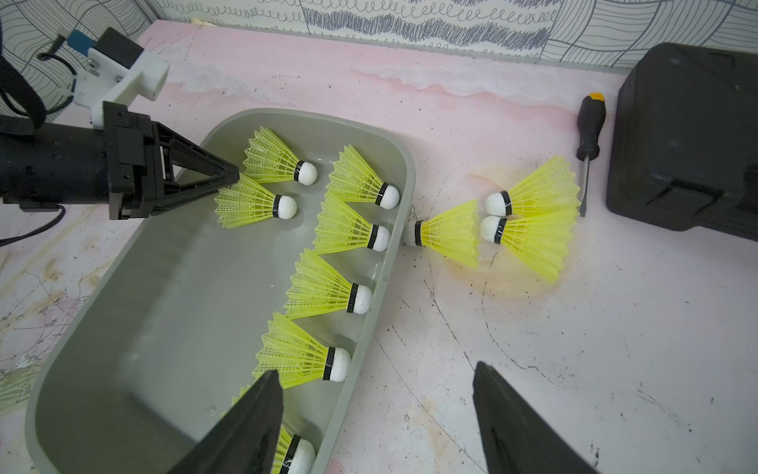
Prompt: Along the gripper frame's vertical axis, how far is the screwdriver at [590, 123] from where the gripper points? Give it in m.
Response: up 0.056m

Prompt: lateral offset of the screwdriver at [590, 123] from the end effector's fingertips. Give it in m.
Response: right 0.249m

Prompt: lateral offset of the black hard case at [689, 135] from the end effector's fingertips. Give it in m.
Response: right 0.279m

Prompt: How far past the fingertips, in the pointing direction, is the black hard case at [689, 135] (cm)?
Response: 18.7cm

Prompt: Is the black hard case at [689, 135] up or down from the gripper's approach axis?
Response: up

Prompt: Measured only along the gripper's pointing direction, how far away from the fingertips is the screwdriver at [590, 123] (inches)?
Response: 10.6in

